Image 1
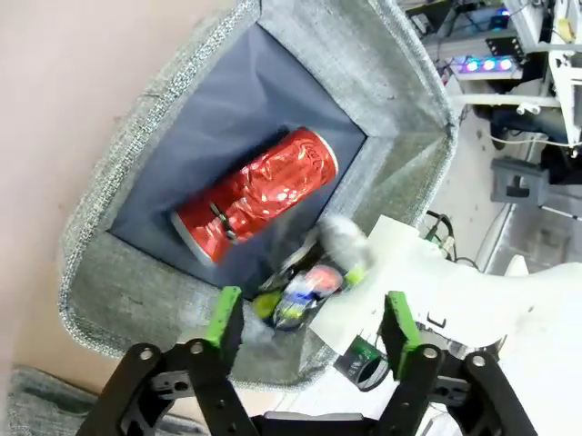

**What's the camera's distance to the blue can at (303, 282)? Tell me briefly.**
27.4 cm or so.

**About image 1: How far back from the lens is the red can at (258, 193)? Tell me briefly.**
Approximately 23.7 cm.

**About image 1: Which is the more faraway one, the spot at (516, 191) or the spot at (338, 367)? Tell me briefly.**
The spot at (516, 191) is further away.

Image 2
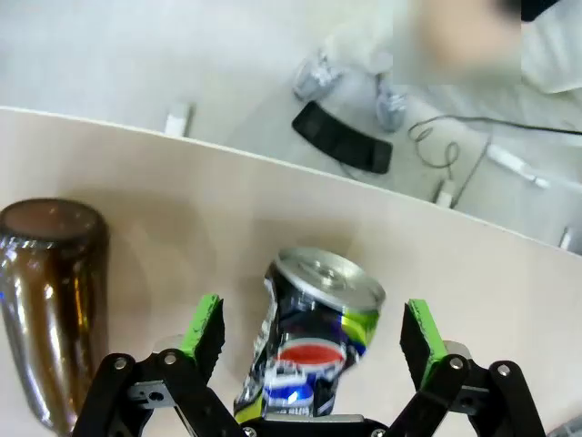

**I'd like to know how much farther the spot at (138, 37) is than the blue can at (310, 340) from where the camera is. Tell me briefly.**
Close to 63.5 cm.

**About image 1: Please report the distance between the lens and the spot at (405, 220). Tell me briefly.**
Roughly 28.0 cm from the viewpoint.

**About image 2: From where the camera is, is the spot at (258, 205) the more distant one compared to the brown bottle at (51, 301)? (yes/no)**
Yes.

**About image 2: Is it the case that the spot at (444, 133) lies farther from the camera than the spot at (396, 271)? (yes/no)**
Yes.

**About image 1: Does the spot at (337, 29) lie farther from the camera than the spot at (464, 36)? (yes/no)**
No.

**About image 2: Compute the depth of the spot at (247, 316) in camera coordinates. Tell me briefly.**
I'd say 16.6 cm.

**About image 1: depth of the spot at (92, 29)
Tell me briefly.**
About 18.2 cm.

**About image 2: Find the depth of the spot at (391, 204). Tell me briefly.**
About 16.3 cm.

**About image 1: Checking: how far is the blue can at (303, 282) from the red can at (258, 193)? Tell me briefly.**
Roughly 8.8 cm.

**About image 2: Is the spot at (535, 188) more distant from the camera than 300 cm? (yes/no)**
No.

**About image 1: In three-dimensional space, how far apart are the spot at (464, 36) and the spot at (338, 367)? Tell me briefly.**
About 138.8 cm, straight-line.

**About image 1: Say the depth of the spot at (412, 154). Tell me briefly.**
Roughly 30.7 cm from the viewpoint.

